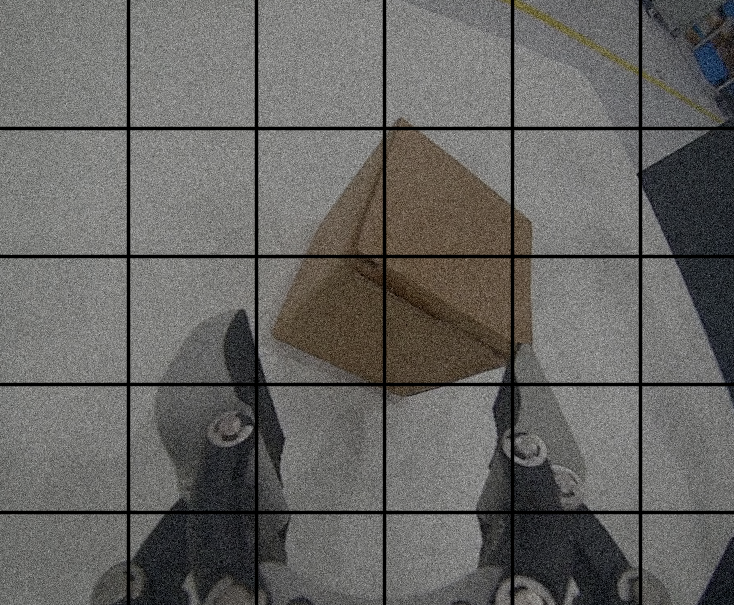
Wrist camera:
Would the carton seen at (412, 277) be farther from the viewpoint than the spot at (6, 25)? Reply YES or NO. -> NO
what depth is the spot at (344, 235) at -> 5.7 inches
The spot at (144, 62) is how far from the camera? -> 8.6 inches
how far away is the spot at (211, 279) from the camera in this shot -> 7.5 inches
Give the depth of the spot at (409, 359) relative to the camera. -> 6.9 inches
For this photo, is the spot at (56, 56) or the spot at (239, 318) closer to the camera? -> the spot at (239, 318)
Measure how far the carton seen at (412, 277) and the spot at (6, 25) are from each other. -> 9.2 inches
